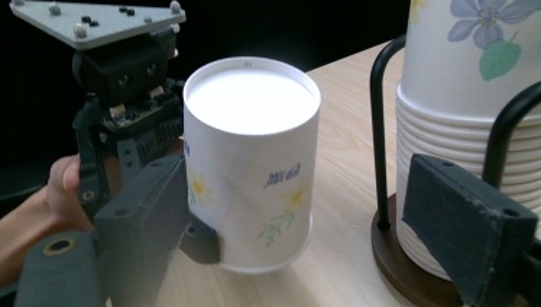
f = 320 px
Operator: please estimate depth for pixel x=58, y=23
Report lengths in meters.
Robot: Pixel x=58, y=23 sits about 0.159 m away.
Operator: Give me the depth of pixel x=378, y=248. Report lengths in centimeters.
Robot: Close to 20.0 cm.
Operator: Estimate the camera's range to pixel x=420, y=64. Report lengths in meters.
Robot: Pixel x=420, y=64 sits about 0.132 m away.
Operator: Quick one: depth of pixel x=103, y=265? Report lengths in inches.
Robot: Roughly 2.5 in.
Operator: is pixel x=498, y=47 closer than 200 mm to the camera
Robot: yes
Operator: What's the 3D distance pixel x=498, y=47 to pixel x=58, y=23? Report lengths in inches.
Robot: About 7.7 in apart.
